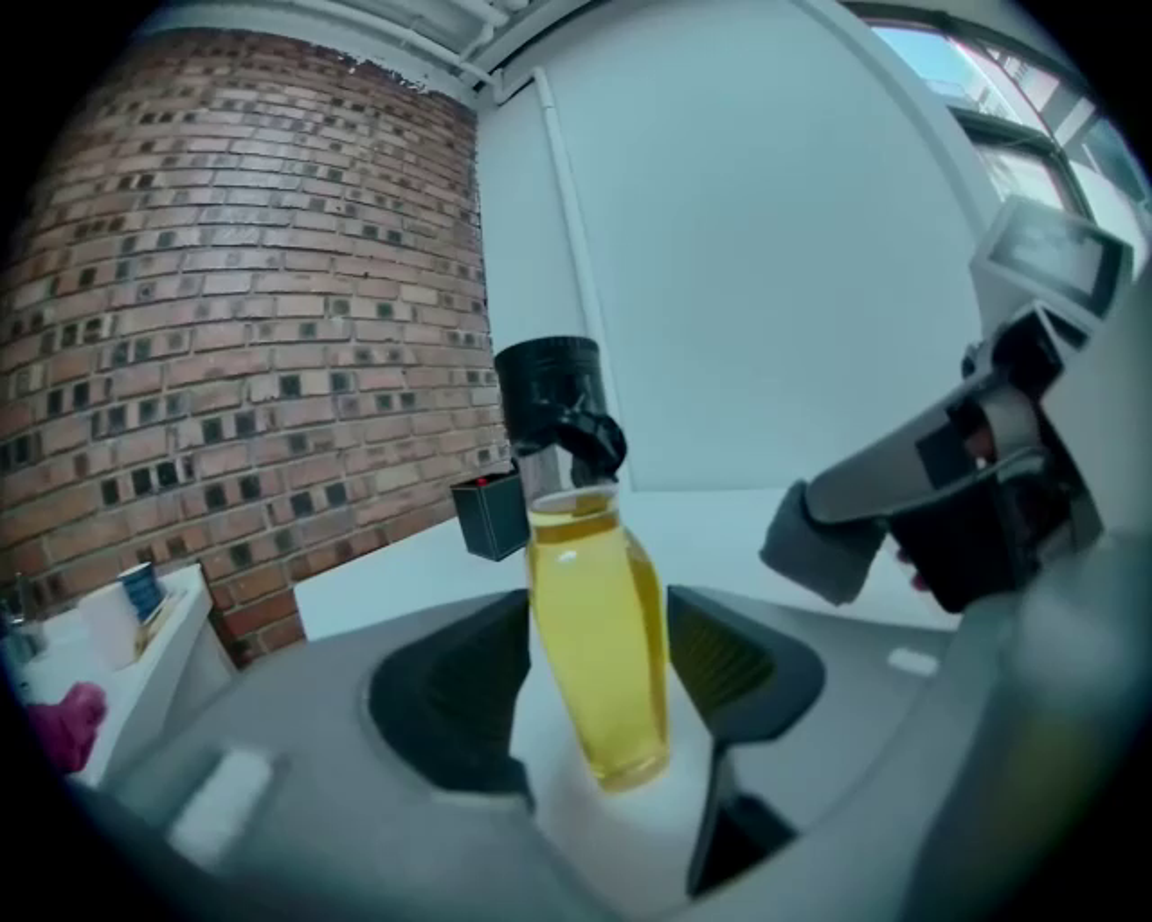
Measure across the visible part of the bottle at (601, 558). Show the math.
Real span ~ 3.5 cm
Opposite edges: (529, 577), (641, 549)
Span in pixels = sqrt((641 - 529)**2 + (577 - 549)**2) = 115 px
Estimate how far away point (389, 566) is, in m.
0.380
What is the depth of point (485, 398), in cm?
77.5
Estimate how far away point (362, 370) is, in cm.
49.2
